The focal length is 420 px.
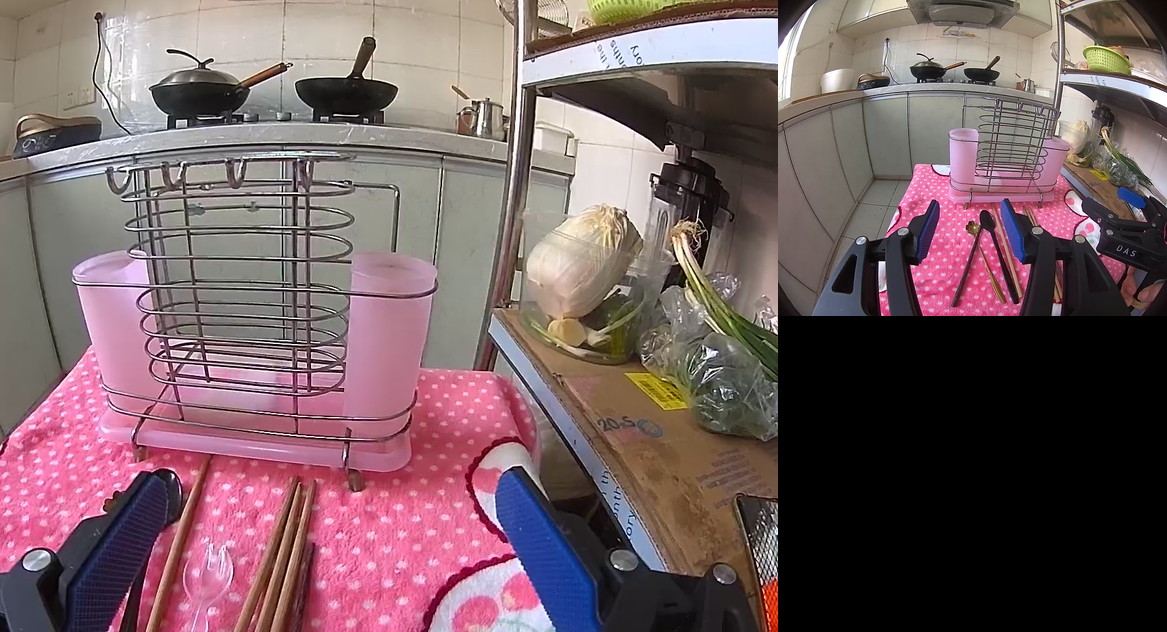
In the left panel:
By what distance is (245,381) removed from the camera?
354 mm

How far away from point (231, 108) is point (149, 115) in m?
0.48

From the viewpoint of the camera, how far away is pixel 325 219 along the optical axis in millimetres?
1015

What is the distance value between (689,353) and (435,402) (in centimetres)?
30.9

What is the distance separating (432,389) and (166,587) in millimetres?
318

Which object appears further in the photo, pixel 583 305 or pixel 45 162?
pixel 45 162

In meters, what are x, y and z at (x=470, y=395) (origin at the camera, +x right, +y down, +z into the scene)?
(0.086, 0.081, 0.425)

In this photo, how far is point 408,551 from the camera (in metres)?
0.25

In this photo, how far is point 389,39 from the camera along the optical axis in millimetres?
1326

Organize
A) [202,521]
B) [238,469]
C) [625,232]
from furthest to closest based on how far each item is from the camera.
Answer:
1. [625,232]
2. [238,469]
3. [202,521]

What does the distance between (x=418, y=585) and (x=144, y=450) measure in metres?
0.25

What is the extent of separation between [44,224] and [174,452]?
1.05 m

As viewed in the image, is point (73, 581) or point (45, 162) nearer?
point (73, 581)

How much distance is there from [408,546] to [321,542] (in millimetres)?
61

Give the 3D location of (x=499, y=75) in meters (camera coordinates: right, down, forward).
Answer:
(0.467, -0.953, 1.422)

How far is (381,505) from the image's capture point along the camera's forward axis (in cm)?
29.4

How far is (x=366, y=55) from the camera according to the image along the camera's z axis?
874 millimetres

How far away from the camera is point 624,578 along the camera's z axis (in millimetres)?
58

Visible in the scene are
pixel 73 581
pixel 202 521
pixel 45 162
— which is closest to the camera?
pixel 73 581

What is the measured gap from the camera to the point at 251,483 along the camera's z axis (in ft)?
0.97

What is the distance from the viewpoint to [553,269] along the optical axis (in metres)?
0.48

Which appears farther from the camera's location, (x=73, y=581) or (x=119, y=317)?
(x=119, y=317)

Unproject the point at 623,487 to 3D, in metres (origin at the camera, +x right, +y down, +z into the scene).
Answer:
(0.209, 0.140, 0.299)
